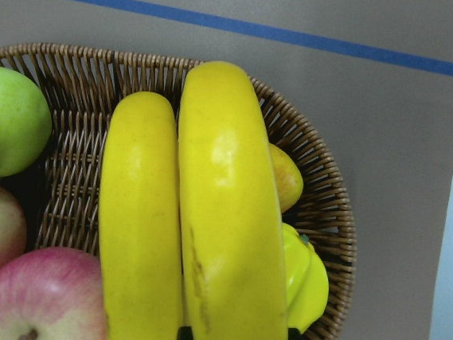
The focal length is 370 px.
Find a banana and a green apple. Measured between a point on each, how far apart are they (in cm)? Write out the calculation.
Banana: at (232, 232), depth ≈ 14.2 cm
Green apple: at (1, 124), depth ≈ 20.9 cm
Gap across the image ≈ 13.4 cm
Depth gap = 20.9 − 14.2 = 6.7 cm
Straight-line distance = √(gap across the image² + depth gap²) = √(13.4² + 6.7²) = 15.0 cm
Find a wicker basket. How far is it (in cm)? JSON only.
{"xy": [83, 81], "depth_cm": 25.7}
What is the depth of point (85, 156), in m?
0.270
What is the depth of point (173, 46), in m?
0.285
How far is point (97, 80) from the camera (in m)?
0.255
